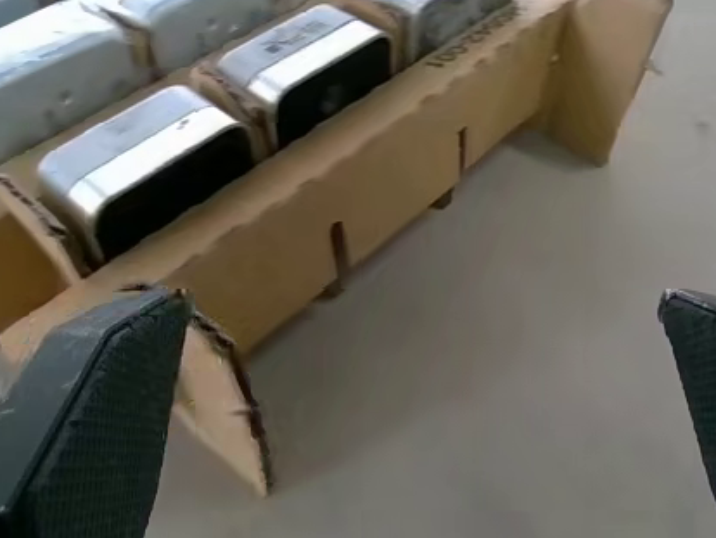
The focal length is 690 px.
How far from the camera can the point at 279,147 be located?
15.3 centimetres

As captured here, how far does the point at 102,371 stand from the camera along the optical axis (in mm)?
71

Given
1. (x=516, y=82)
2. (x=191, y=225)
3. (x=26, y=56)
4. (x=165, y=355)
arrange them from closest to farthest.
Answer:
(x=165, y=355) → (x=191, y=225) → (x=26, y=56) → (x=516, y=82)

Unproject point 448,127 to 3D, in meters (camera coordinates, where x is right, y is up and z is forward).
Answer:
(0.023, 0.035, 0.169)

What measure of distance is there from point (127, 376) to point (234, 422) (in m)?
0.050

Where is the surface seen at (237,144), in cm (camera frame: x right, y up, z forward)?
(-2.5, 2.7, 14.4)

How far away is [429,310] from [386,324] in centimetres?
1.1

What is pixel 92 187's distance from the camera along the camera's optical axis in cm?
13.0

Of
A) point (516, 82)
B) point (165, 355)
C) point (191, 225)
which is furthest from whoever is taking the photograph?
point (516, 82)

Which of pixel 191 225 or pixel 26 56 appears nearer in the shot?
pixel 191 225

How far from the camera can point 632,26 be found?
0.174 meters

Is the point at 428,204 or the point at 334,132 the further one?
the point at 428,204

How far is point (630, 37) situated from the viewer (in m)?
0.175

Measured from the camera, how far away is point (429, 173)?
17.2cm

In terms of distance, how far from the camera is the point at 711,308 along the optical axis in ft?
0.293

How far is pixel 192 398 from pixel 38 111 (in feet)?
0.260

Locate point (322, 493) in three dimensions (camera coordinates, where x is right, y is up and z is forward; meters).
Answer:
(-0.007, -0.045, 0.135)

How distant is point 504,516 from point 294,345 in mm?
61

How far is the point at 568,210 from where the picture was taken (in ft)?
0.616

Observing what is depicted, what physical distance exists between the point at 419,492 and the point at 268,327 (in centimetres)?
4.8

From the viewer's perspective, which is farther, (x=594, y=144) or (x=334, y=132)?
(x=594, y=144)

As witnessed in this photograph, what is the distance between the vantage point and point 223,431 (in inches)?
5.16
